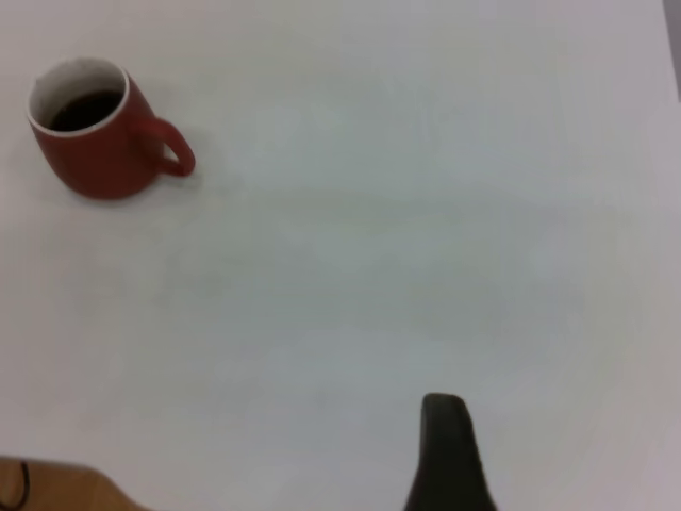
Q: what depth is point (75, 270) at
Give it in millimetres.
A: 545
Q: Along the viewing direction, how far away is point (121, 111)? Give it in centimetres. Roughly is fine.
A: 51
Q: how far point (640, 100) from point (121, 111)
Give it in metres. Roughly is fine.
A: 0.47
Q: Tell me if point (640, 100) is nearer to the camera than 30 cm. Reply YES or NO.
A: NO.
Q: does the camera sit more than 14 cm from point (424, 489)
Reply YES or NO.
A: NO.
